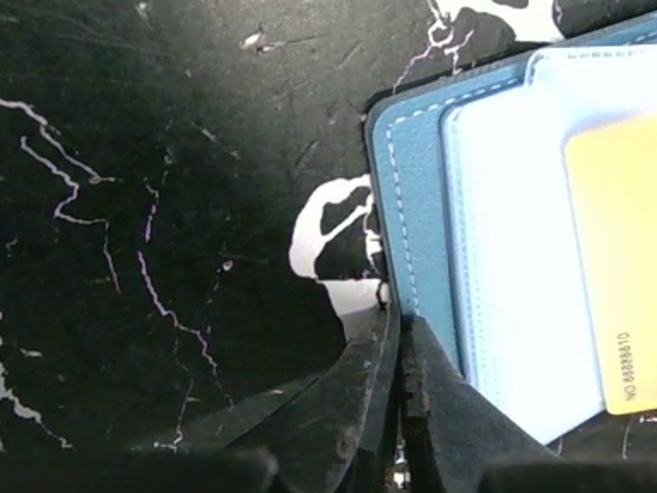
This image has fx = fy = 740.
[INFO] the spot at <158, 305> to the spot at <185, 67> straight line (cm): 4
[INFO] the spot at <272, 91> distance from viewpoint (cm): 11
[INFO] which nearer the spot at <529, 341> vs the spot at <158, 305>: spot at <158, 305>
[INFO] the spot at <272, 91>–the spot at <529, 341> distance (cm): 8
